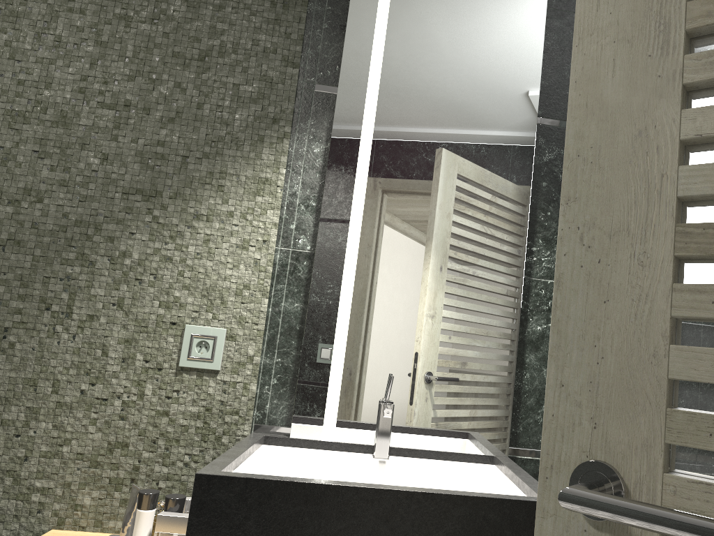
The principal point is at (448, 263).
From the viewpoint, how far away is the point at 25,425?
5.91ft

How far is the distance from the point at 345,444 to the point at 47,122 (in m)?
1.38

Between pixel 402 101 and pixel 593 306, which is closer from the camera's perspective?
pixel 593 306

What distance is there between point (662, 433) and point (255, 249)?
1577 mm

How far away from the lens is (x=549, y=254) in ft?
6.79

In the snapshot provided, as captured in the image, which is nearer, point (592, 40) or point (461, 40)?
point (592, 40)

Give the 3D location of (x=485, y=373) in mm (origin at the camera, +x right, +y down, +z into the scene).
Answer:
(118, 349, 1943)

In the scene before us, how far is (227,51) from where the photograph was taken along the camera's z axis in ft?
6.66

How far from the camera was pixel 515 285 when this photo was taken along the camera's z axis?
199 centimetres

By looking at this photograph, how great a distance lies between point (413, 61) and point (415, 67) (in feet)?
0.07

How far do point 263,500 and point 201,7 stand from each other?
1.61 meters

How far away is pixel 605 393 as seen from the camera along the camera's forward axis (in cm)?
68

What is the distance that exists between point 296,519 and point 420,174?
113 cm

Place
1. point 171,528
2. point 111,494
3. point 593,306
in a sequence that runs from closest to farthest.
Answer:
point 593,306, point 171,528, point 111,494

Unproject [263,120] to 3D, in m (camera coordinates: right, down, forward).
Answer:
(-0.61, -0.47, 2.01)

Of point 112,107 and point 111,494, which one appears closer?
point 111,494

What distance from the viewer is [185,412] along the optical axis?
1860mm

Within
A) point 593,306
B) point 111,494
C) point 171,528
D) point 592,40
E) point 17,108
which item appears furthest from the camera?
point 17,108

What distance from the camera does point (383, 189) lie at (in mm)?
1982

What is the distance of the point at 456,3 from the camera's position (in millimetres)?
2102

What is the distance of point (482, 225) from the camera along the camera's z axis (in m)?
2.01

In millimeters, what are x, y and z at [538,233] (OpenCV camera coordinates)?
(308, -102, 2075)

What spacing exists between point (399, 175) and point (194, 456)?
108cm
